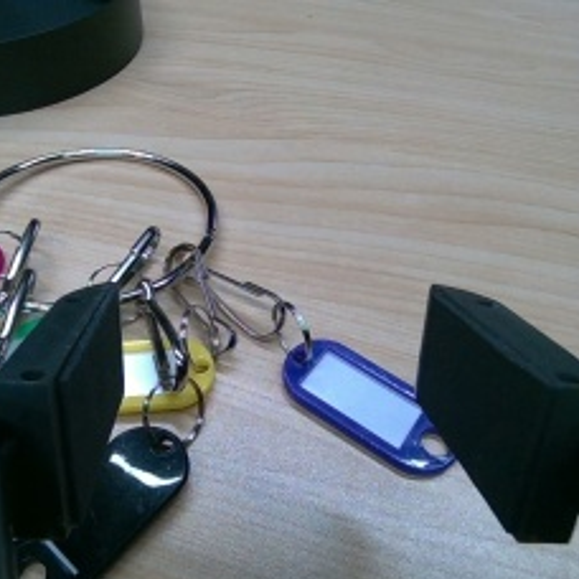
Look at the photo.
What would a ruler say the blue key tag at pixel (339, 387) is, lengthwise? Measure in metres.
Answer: About 0.048 metres
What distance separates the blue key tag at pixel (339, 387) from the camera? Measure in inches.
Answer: About 5.6 inches
